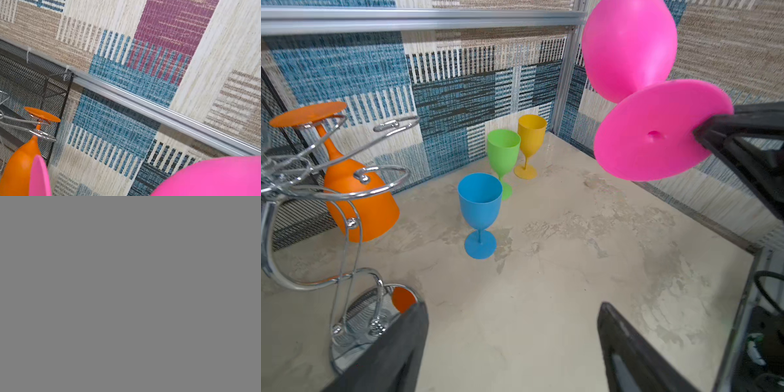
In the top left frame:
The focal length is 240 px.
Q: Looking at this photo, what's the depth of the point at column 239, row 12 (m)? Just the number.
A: 0.563
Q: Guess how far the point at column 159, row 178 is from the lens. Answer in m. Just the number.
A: 0.634
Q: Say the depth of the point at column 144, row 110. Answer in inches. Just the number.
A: 22.6
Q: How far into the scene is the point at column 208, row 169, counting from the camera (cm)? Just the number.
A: 15.0
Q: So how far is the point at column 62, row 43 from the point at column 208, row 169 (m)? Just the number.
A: 0.576
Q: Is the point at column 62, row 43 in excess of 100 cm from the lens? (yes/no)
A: no
